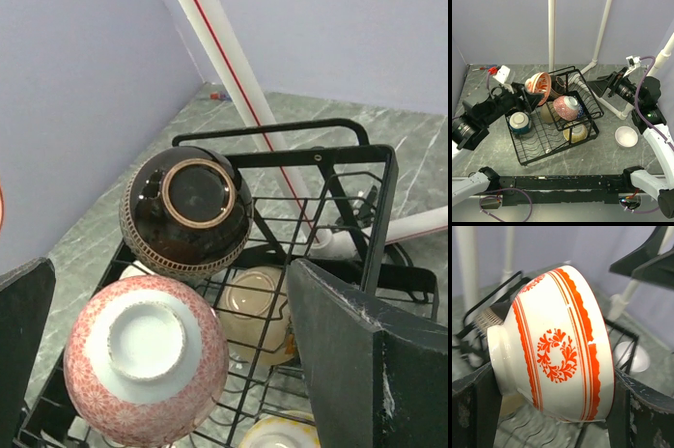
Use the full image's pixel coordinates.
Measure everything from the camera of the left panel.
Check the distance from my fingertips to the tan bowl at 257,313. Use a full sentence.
Measured from the fingertips, the tan bowl at 257,313 is 0.315 meters away.
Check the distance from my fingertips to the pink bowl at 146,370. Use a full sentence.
Measured from the fingertips, the pink bowl at 146,370 is 0.120 meters away.
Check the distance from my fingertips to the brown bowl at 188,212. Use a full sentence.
Measured from the fingertips, the brown bowl at 188,212 is 0.150 meters away.
